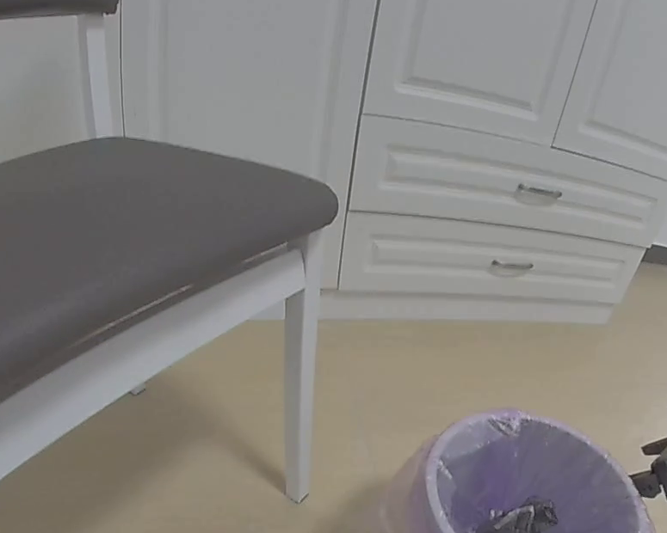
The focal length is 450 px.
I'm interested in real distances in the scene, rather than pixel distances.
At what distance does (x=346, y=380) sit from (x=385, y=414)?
113 millimetres

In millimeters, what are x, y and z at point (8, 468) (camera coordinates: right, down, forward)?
(-192, 100, 212)

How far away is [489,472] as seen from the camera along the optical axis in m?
0.433

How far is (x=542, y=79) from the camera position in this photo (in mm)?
817

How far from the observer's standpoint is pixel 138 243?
0.896 feet

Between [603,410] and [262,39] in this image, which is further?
[603,410]

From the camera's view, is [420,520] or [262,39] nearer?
[420,520]

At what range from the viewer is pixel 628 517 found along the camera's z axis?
1.091 feet

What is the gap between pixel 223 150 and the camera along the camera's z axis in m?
0.810

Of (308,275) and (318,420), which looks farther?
(318,420)

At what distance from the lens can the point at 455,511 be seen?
0.408 m

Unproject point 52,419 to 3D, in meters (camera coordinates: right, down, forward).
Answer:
(-0.168, 0.079, 0.234)

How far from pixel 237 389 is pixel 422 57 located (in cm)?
67.1

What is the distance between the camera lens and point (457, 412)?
778mm

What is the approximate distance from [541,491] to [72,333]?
0.488 meters

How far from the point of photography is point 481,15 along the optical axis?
2.474ft

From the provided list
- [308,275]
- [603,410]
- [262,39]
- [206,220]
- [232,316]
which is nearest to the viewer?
[206,220]

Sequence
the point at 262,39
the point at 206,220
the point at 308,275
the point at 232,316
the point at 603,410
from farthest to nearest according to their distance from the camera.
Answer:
the point at 603,410, the point at 262,39, the point at 308,275, the point at 232,316, the point at 206,220

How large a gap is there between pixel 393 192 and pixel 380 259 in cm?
14.9

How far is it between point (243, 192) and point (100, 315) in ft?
0.559

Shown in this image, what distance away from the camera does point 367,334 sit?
981 mm

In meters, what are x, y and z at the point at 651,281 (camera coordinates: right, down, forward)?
(1.247, -0.010, 1.535)

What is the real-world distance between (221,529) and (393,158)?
0.690m
